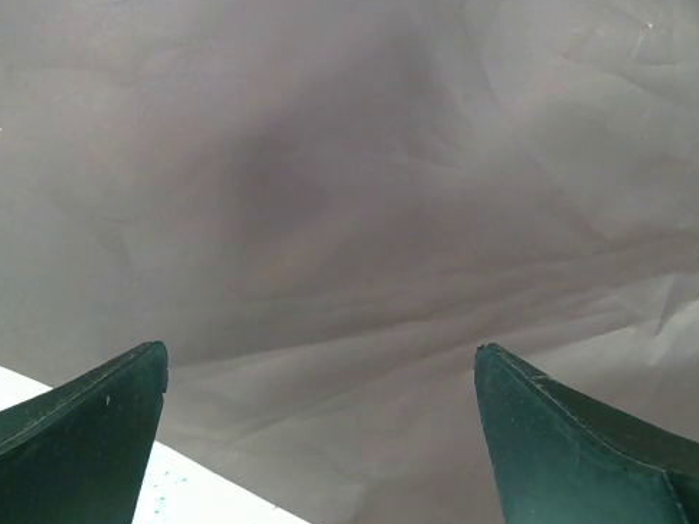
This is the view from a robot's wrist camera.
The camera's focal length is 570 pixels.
I want to know how far point (561, 341) is from the camera.
Options: 23 centimetres | 8 centimetres | 14 centimetres
23 centimetres
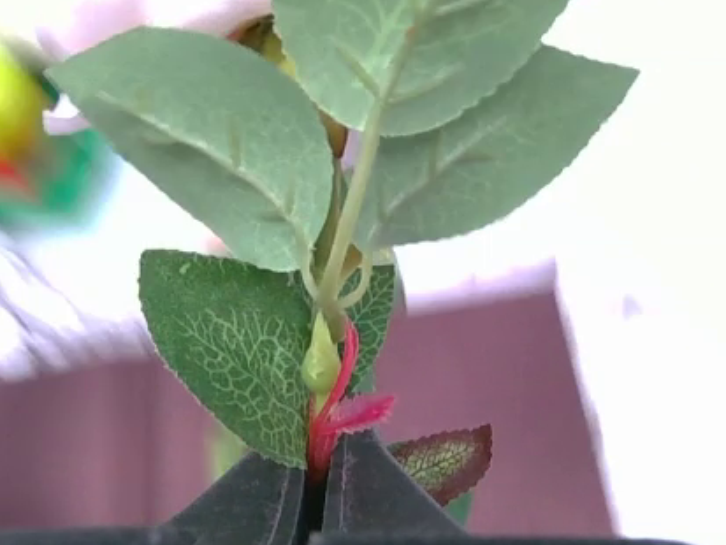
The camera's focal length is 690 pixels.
I want to know how far point (586, 438) is from the camera.
Options: 135 centimetres | 36 centimetres | 70 centimetres
36 centimetres
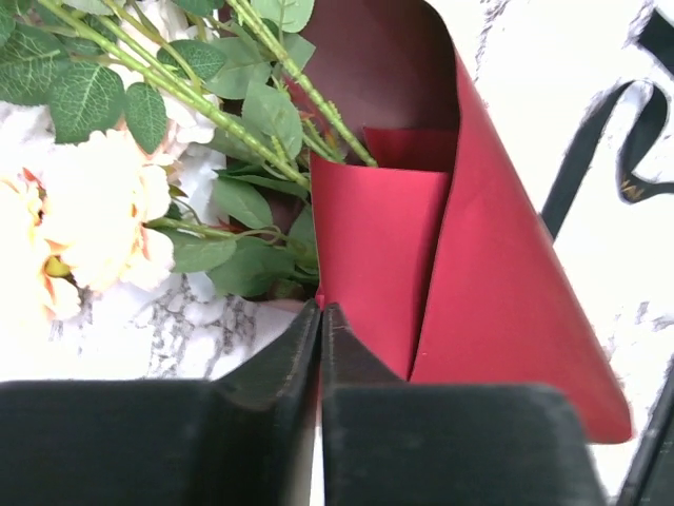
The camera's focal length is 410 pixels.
I want to know how far point (428, 72) is from the camera.
Options: 15 centimetres | 27 centimetres
27 centimetres
